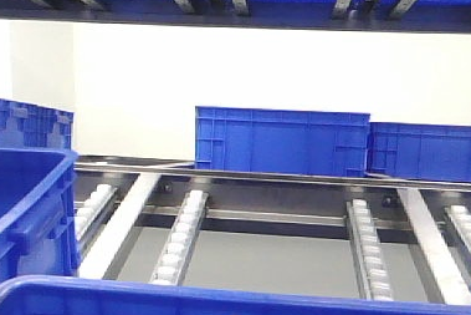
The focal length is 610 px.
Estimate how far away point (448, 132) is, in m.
1.787
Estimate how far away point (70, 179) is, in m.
0.777
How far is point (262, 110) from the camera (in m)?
1.504
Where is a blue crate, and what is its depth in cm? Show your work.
Pixel: (320, 143)
Endpoints: (196, 138), (367, 145)
Size in pixels = √((367 - 196)² + (145 - 138)²) = 171 px
Physical size ≈ 41.9 cm
Depth = focal length × physical size / size in pixels = 610 × 41.9 / 171 = 149.5 cm
